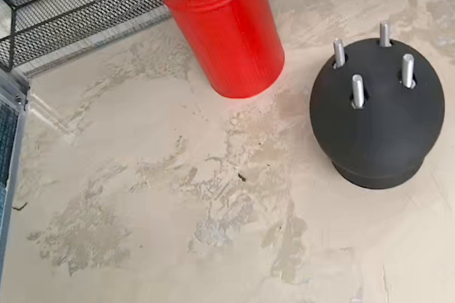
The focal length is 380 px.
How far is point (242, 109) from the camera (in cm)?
46.0
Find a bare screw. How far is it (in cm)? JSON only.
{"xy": [356, 79], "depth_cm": 27.7}
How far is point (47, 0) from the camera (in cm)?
54.7
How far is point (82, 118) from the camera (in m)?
0.522
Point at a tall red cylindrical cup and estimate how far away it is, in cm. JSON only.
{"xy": [221, 16], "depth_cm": 37.5}
